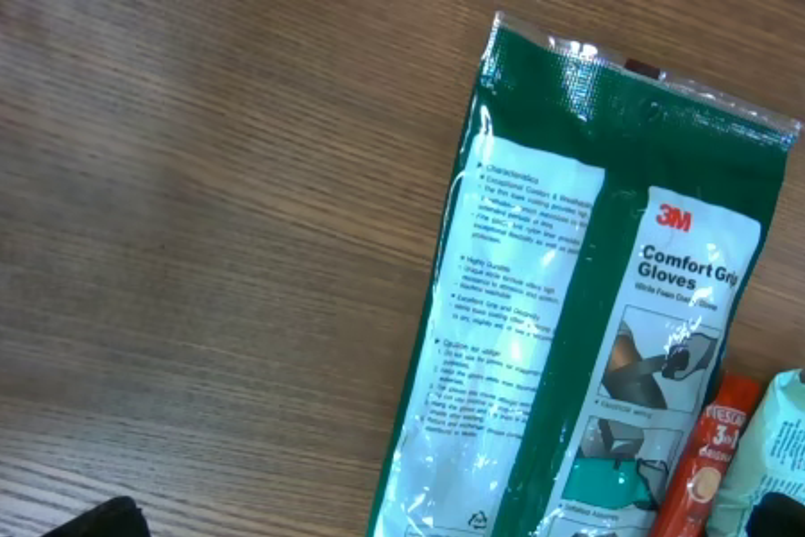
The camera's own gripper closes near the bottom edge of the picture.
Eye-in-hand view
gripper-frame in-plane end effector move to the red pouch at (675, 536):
Right 9.8 cm; down 12.2 cm
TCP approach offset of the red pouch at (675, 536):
11.6 cm
